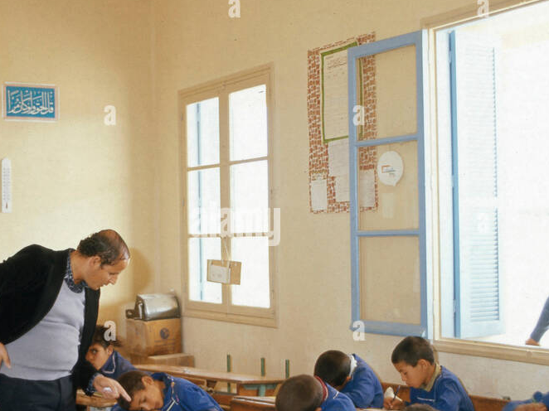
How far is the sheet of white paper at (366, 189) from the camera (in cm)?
634.8
